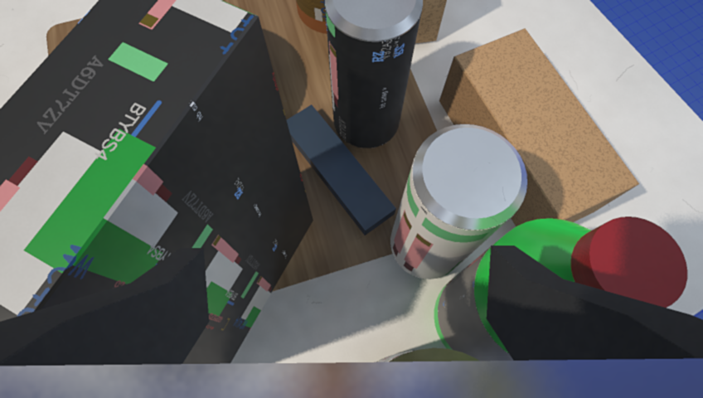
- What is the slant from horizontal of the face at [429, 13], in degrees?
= 90
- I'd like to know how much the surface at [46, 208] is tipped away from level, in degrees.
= 0
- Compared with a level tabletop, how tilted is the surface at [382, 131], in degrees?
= 90
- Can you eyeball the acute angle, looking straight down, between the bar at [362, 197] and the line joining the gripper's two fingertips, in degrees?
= 54
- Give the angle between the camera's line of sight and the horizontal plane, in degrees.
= 70
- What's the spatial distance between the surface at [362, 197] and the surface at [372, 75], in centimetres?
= 10
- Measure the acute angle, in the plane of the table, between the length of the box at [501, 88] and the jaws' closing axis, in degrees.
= 66
